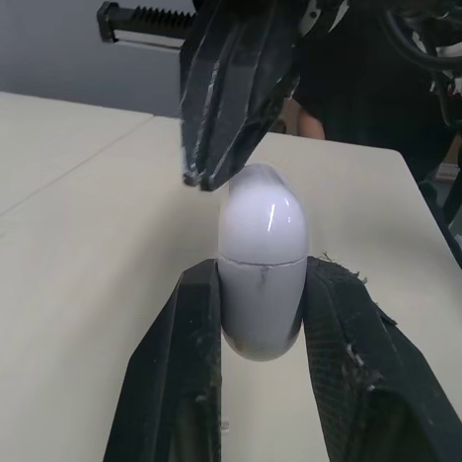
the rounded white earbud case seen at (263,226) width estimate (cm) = 1.8
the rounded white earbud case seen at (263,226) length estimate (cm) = 4.4
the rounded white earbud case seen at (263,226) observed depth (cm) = 7.9
